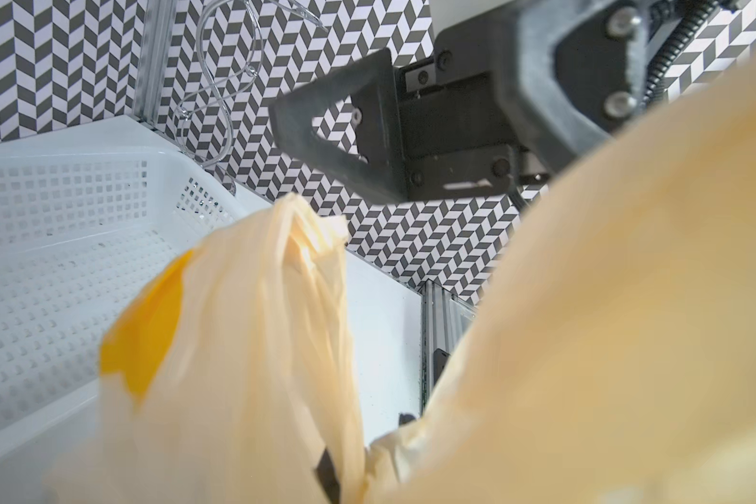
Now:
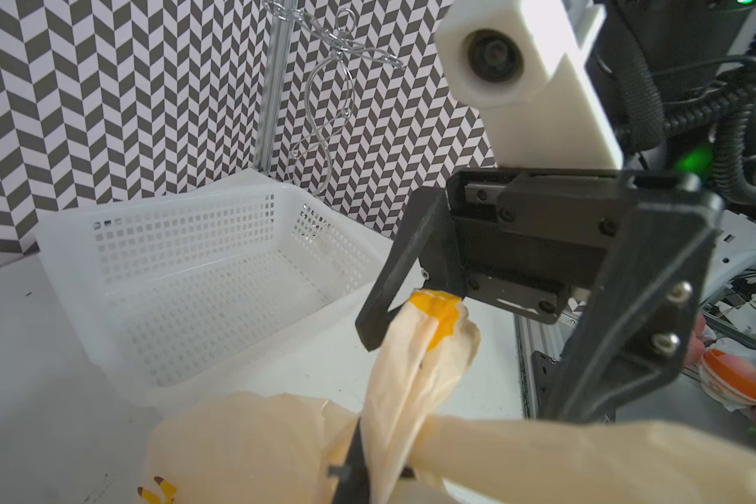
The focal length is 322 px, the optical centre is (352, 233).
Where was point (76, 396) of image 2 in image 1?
out of view
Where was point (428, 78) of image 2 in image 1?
[354, 46]
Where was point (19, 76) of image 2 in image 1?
out of view
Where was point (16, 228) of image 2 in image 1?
out of view
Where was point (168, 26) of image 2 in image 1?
out of view
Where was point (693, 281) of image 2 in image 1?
moved
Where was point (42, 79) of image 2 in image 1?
out of view
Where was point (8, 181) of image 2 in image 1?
out of view
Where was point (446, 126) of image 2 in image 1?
hidden
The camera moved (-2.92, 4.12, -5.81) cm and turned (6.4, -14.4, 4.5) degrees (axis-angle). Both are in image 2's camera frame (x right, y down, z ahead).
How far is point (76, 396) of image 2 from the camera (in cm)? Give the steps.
In image 1: out of view, so can't triangulate
Estimated depth ≈ 31.6 cm
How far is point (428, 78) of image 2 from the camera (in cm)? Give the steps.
In image 1: (354, 46)
Lens distortion: small, but non-square pixels can throw off triangulation
Estimated depth ≈ 66.0 cm
